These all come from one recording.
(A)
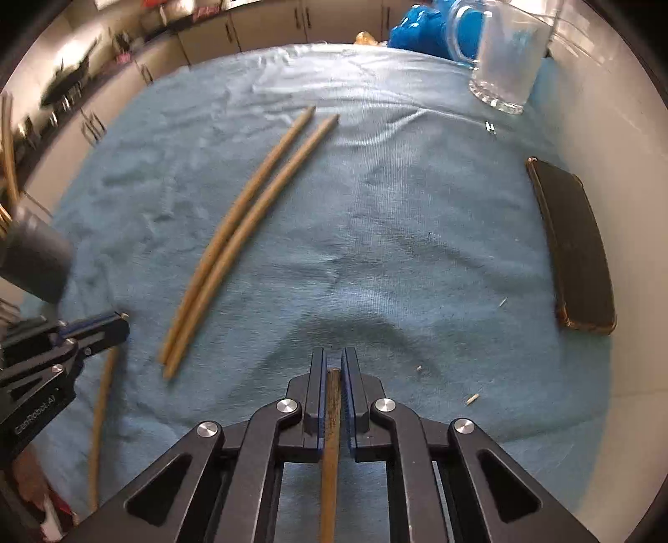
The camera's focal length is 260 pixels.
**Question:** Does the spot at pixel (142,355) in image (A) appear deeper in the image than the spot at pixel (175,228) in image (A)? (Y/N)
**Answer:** N

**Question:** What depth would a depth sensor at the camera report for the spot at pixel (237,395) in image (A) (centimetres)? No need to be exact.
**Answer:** The z-distance from the camera to the spot at pixel (237,395) in image (A) is 13cm.

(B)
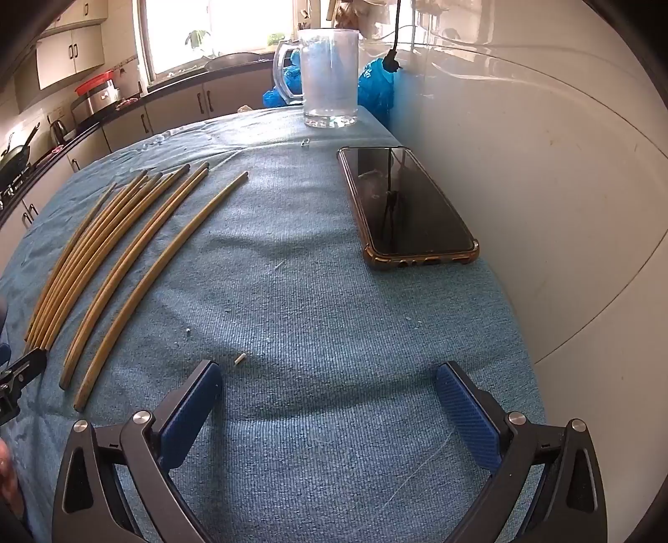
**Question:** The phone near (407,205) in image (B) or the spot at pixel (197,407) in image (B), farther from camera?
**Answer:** Depth comparison of the phone near (407,205) in image (B) and the spot at pixel (197,407) in image (B): the farther is the phone near (407,205) in image (B).

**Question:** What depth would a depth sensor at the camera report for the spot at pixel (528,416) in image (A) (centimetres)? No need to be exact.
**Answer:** Relative to the camera, the spot at pixel (528,416) in image (A) sits at a depth of 11cm.

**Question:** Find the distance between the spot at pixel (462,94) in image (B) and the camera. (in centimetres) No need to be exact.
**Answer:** The estimated depth of the spot at pixel (462,94) in image (B) from the camera is 24cm.

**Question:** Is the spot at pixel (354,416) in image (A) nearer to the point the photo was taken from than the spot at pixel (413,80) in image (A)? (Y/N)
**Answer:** Y

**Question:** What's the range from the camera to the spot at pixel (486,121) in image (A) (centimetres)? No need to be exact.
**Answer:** The camera is separated from the spot at pixel (486,121) in image (A) by 19cm.

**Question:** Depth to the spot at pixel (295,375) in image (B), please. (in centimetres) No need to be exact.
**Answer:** The spot at pixel (295,375) in image (B) appears at a camera distance of 11cm.

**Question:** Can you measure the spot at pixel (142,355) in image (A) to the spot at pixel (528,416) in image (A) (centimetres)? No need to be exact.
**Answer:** The distance from the spot at pixel (142,355) in image (A) to the spot at pixel (528,416) in image (A) is 25cm.

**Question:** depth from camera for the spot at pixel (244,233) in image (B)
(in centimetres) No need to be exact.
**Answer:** Looking through the camera, the spot at pixel (244,233) in image (B) is about 17cm away.

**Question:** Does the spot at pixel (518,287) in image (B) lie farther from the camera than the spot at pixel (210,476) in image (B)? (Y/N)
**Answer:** Y

